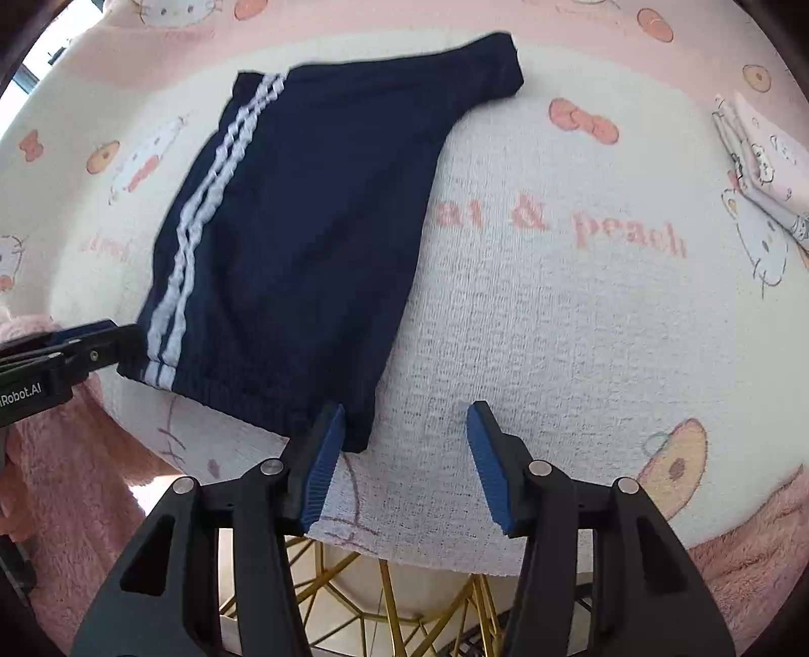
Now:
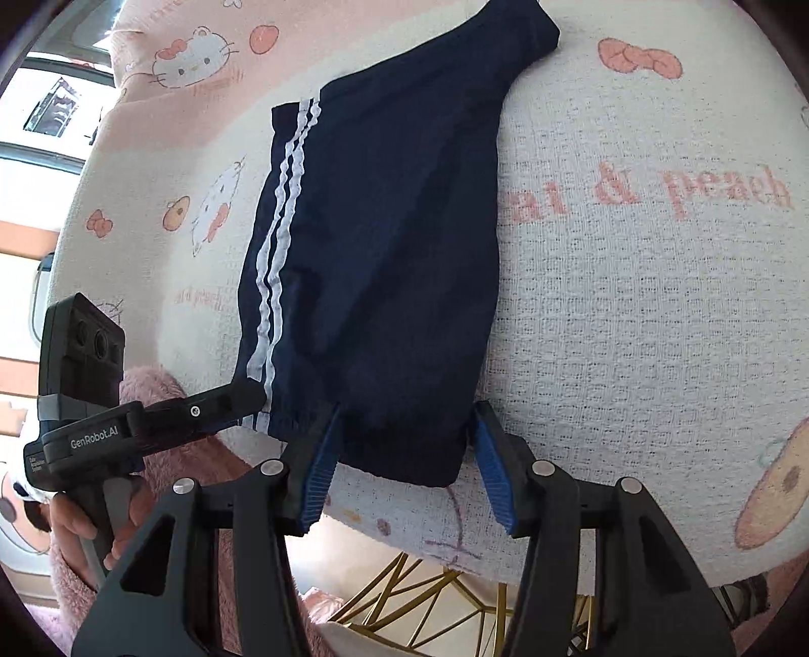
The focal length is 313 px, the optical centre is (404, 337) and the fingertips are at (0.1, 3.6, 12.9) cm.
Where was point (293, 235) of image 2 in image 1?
[225, 195]
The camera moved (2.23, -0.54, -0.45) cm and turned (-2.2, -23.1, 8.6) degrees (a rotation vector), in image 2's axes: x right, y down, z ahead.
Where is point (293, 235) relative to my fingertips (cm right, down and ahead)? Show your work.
In image 1: (225, 195)
Lens distortion: too large to triangulate
Depth ≈ 16.7 cm
Right of the camera ≈ -6.5 cm
Down from the camera ≈ -5.9 cm
Offset = (right, down, depth) − fingertips = (-6.5, -5.9, 16.7) − (0.1, 3.6, 12.9) = (-6.6, -9.5, 3.8) cm
Would the fingertips close on that exact spot? no
